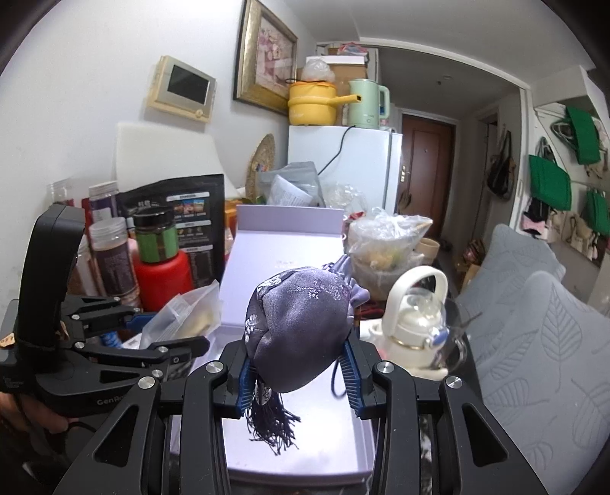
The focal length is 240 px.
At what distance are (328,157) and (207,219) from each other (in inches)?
27.70

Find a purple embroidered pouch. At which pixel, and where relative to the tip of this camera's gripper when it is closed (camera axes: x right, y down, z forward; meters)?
[301, 324], offset (-0.001, -0.012, -0.041)

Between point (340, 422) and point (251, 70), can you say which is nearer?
point (340, 422)

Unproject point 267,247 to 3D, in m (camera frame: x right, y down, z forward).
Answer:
(-0.064, -0.025, 0.456)

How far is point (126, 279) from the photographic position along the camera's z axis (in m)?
0.266

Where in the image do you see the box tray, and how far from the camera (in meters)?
(305, 449), 0.216 meters

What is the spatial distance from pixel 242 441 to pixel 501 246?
95.8 cm

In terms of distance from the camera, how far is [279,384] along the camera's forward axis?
0.288ft

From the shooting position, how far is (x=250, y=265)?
0.424 m

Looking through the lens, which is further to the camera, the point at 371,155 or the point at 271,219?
the point at 371,155

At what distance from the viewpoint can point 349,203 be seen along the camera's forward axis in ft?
2.399

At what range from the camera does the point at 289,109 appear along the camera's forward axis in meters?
0.925

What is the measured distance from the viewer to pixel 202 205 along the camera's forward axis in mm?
409

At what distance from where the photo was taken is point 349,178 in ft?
3.135

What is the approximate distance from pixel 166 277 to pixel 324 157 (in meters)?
0.842

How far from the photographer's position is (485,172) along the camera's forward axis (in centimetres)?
204.3

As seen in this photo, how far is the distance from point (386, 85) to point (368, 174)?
2161mm

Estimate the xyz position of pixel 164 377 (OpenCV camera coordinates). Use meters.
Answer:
(-0.081, 0.070, 0.110)

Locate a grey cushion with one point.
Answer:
(541, 343)

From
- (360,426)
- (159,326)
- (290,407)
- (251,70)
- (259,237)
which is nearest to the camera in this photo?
(159,326)
